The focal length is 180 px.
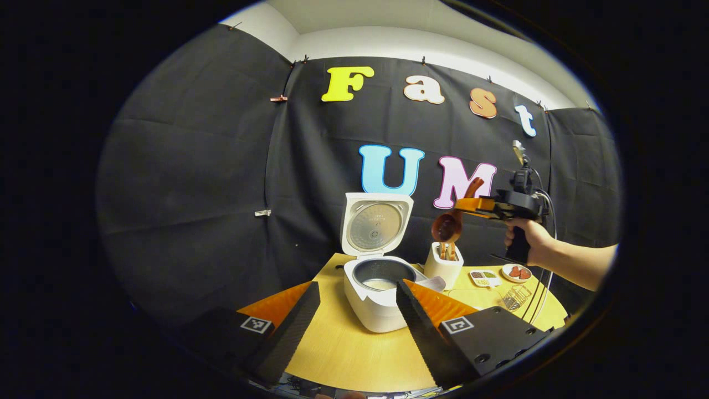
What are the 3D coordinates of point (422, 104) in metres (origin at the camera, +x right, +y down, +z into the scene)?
(0.360, -0.601, 0.770)

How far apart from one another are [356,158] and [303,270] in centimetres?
81.5

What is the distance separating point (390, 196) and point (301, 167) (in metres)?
0.566

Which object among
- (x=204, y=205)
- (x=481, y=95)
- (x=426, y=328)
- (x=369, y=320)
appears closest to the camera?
(x=426, y=328)

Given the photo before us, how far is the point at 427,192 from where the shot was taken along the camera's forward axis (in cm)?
84.3

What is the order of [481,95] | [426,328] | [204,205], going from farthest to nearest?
[481,95] > [204,205] > [426,328]

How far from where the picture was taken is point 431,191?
0.838 metres

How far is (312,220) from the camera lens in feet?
3.093

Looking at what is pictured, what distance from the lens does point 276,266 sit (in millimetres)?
930

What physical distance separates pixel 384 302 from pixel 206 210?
0.717 metres

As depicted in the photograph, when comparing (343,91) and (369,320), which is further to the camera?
(343,91)

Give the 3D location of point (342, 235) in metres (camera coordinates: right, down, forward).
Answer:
(-0.043, 0.116, 0.546)

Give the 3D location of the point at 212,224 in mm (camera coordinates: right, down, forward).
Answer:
(-589, 100, 553)

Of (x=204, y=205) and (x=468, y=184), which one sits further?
(x=468, y=184)

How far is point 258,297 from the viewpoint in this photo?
775 mm

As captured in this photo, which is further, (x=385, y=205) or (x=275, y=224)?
(x=275, y=224)

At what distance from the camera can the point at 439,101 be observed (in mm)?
751

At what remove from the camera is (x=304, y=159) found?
0.875 m

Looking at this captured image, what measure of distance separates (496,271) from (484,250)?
0.164 meters

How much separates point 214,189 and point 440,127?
111.4 centimetres

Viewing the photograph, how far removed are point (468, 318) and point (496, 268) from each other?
1.032m

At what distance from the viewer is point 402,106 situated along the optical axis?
2.589 feet

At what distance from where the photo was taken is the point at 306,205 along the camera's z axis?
0.928 meters
